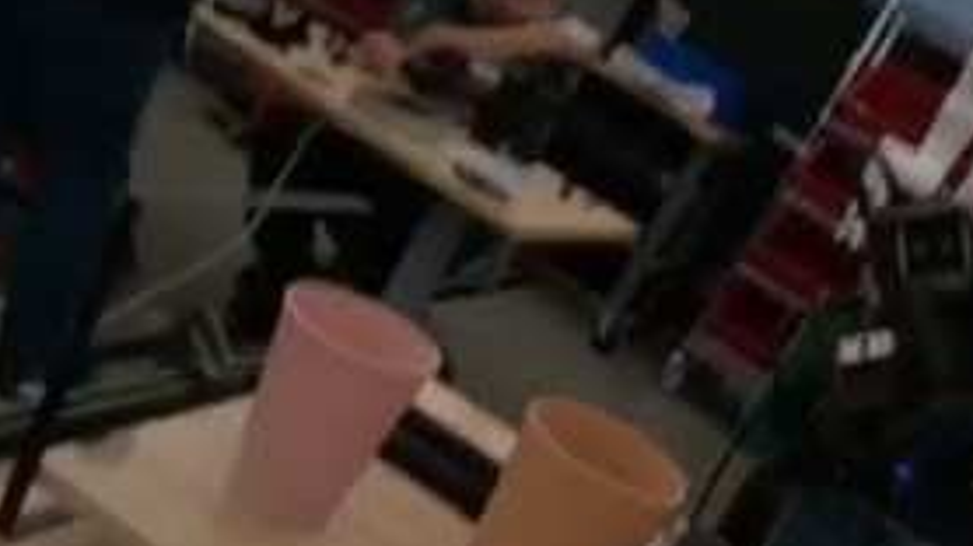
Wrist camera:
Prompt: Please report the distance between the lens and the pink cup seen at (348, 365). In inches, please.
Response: 21.0 inches.

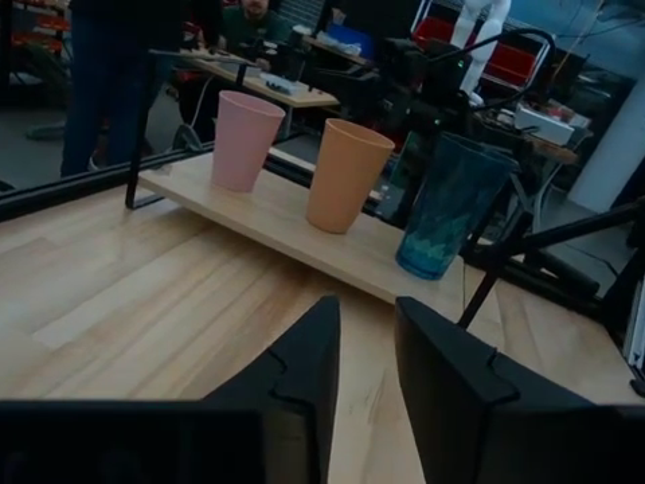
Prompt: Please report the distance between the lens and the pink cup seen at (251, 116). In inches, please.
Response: 19.8 inches.

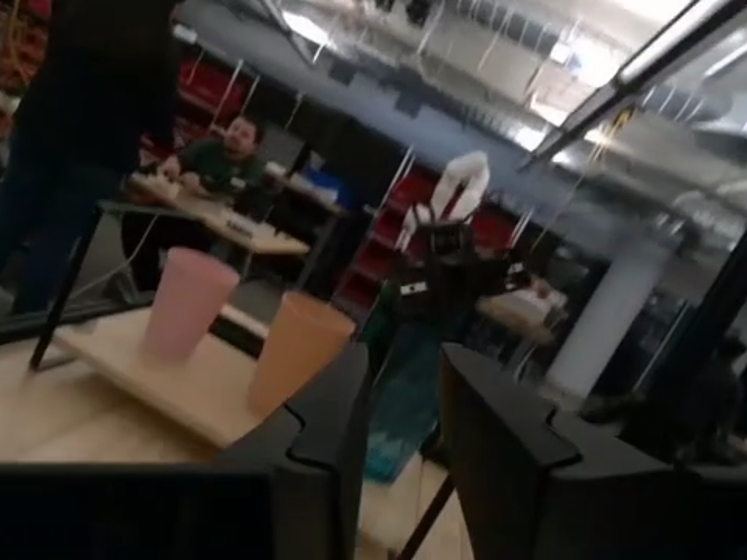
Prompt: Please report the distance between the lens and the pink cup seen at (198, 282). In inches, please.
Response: 20.8 inches.

